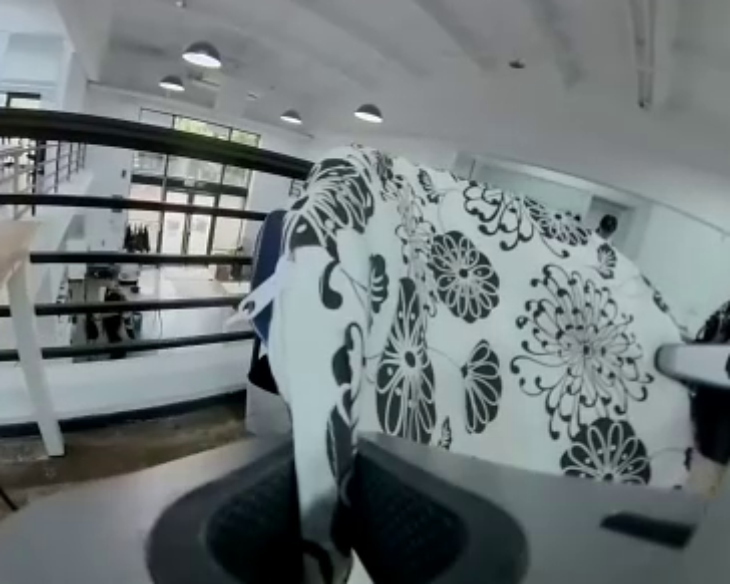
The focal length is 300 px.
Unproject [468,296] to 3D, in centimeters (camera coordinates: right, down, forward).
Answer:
(6.3, 0.3, 18.4)

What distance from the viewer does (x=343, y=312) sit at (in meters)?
0.100

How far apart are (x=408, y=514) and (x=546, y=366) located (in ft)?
0.545

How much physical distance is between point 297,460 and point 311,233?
7.3 cm

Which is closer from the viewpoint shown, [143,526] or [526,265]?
[143,526]

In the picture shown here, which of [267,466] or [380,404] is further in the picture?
[380,404]

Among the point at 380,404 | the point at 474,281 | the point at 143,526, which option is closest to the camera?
the point at 143,526

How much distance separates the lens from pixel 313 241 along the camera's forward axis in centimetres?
10.1

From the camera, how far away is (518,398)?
0.181 m

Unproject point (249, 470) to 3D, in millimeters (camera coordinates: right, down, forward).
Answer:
(-29, 47, 69)

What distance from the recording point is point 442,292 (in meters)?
0.178

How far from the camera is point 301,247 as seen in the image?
0.324 feet

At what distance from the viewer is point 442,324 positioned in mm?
174

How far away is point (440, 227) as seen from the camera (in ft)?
0.610

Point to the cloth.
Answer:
[368, 364]

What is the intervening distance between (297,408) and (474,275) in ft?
0.465

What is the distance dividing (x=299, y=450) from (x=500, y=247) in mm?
177

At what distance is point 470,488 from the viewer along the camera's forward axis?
2.63 inches
